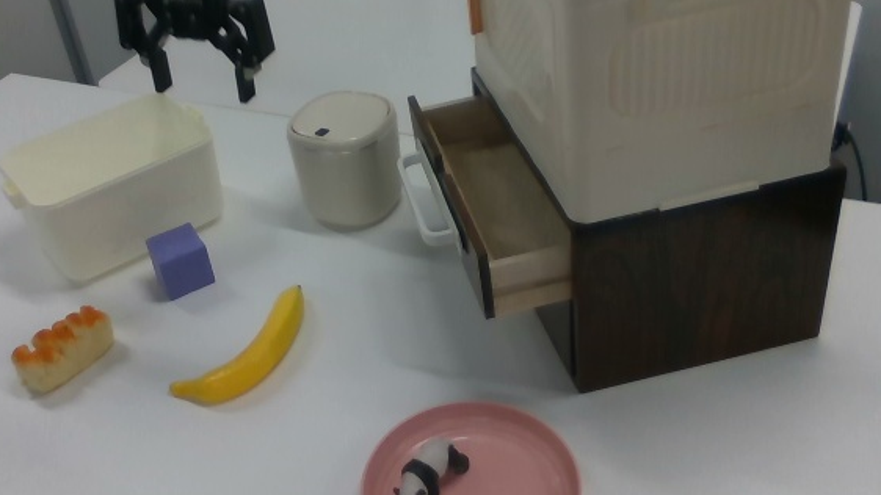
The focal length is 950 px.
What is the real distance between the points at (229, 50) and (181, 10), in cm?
5.7
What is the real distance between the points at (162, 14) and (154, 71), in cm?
7.0
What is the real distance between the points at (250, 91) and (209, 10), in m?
0.085
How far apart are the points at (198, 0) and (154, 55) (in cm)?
8.7
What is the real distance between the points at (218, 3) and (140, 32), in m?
0.113
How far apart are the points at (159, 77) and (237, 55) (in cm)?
9.9
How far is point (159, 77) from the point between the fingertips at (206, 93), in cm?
4.8
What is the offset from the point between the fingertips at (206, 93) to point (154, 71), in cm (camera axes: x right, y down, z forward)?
-4.9, -2.0, -0.7
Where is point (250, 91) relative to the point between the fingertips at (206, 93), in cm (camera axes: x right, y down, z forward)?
4.7, 0.1, -2.9
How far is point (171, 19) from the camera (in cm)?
86.6
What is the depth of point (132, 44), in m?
0.906
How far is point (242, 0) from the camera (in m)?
0.840
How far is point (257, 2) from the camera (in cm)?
85.5
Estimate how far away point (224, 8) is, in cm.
85.4
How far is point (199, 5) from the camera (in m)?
0.857
